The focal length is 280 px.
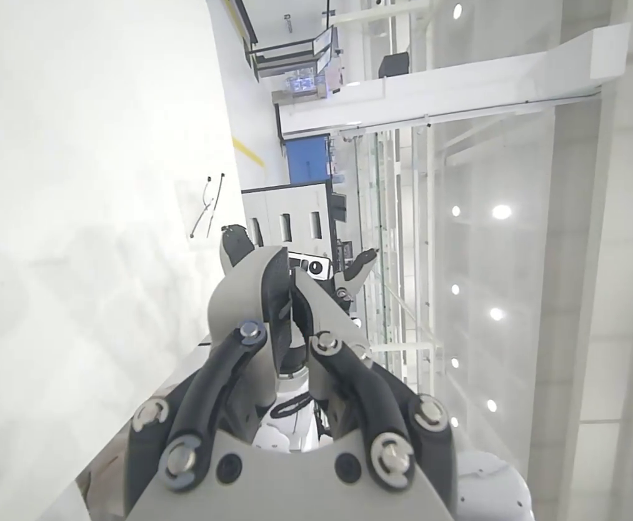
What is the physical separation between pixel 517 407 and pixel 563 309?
1356 mm

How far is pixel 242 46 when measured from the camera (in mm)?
2233

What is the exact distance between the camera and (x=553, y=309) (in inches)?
127.93

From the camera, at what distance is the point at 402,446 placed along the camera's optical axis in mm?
63

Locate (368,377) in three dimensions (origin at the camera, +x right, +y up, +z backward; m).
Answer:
(0.014, -0.032, -0.079)

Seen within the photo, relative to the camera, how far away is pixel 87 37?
21.2 cm

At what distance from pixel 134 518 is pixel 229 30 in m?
2.670

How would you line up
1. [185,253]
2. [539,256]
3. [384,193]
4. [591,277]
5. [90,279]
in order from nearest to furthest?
[90,279], [185,253], [591,277], [539,256], [384,193]

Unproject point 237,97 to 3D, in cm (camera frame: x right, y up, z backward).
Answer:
(-59.9, 121.9, -200.6)

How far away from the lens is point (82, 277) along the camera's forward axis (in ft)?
0.631

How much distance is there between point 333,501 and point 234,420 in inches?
1.30

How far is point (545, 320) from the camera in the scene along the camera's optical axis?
3.335m

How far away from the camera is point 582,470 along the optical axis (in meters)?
3.156

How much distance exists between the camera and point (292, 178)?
3.390m

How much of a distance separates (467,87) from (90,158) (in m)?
3.553

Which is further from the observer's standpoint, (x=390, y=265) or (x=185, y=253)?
(x=390, y=265)

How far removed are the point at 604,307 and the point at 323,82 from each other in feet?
11.430

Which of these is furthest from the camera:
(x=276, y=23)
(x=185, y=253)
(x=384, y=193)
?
(x=384, y=193)

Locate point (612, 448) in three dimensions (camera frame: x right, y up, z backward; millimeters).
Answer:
(2915, -1869, -3117)

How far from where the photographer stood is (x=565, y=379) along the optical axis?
3.255 m

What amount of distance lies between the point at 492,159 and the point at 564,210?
36.73 inches

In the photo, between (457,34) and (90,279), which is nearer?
(90,279)

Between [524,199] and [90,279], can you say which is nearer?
[90,279]
